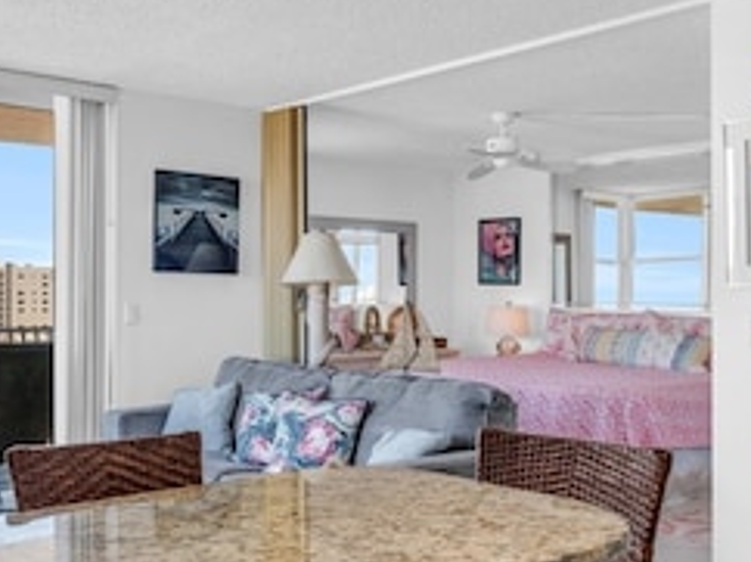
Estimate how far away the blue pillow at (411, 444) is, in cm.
375.9
